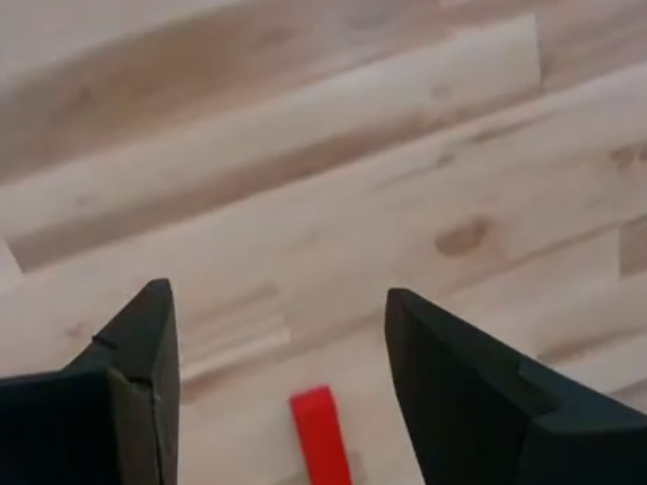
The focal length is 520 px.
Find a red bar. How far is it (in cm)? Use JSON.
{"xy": [313, 406], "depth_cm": 30.2}
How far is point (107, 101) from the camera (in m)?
0.230
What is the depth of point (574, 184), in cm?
29.3
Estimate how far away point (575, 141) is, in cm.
28.3
